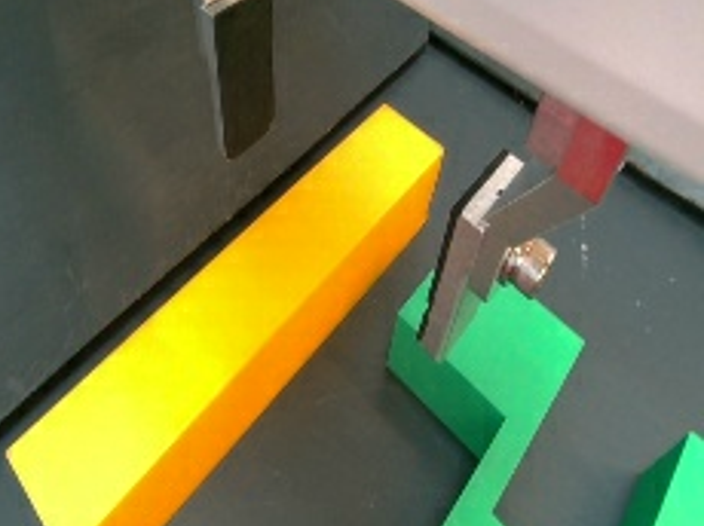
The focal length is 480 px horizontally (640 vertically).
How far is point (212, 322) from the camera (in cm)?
18.0
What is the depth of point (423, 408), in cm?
20.7
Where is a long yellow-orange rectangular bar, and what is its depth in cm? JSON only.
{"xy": [120, 454], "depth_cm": 15.6}
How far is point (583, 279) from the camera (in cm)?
24.2
